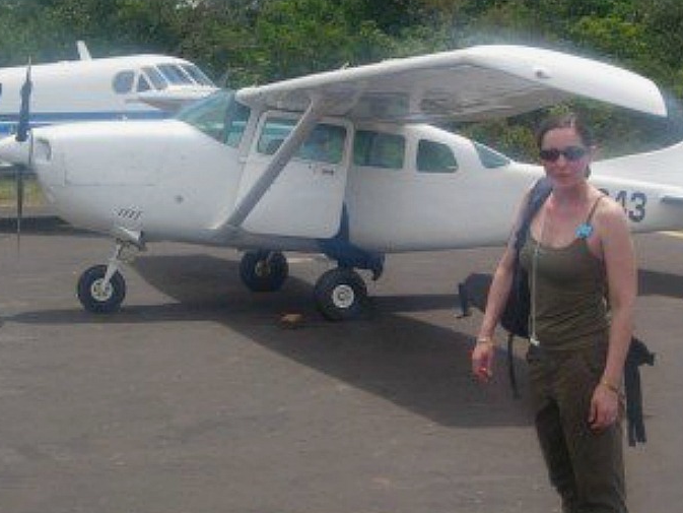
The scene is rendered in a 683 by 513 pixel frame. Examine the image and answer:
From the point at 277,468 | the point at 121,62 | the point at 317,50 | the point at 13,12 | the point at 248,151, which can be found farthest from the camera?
the point at 13,12

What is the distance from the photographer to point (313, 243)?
529 inches

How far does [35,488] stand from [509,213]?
7456 mm

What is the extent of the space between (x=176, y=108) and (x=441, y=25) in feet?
73.4

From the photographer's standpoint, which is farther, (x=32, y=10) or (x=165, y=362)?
(x=32, y=10)

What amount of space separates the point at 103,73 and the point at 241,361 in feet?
42.1

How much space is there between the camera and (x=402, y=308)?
45.6ft

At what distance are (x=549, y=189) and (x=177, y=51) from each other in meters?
42.3

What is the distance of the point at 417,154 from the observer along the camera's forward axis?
44.8 feet

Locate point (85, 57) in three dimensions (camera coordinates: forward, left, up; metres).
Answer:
(25.60, 4.86, 3.78)

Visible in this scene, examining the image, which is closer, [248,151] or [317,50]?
[248,151]

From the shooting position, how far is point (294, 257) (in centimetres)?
1784

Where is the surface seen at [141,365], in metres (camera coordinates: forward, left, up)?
(10.77, 1.58, -0.86)

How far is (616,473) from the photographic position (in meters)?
5.16

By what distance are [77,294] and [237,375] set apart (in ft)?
13.6

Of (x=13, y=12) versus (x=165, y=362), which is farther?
(x=13, y=12)

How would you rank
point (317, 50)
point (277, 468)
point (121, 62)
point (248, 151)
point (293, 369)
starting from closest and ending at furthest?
point (277, 468)
point (293, 369)
point (248, 151)
point (121, 62)
point (317, 50)

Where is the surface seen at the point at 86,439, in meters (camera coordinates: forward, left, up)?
(8.42, 1.57, -1.12)

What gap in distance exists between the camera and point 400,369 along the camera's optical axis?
10667 mm

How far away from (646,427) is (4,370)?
4.95 m

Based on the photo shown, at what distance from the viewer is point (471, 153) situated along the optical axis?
13905 millimetres

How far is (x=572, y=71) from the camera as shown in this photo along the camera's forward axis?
8.20 m

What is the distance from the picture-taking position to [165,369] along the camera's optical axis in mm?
10624
